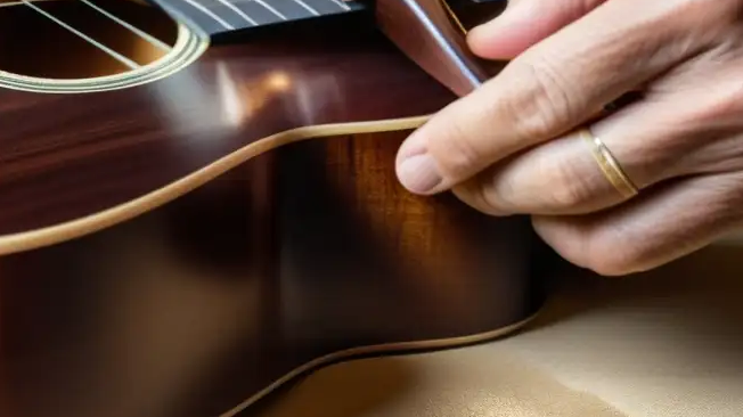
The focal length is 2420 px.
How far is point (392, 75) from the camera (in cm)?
72.8
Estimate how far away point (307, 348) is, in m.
0.717
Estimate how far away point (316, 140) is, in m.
0.696
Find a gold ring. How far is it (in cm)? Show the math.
Position in the image: (610, 164)
Edges: (582, 129), (633, 196)
Apparent span = sqrt((633 - 582)^2 + (196 - 129)^2) = 84 px
Physical span ≈ 2.3 cm
Distance from the camera = focal length * physical span / apparent span = 2420 * 2.3 / 84 = 66.3 cm
